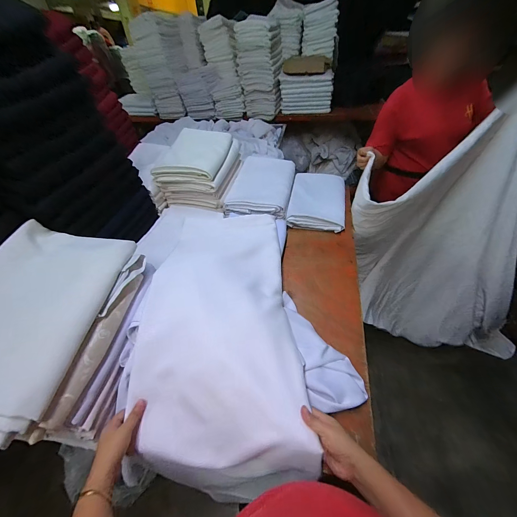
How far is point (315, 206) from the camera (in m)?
1.099
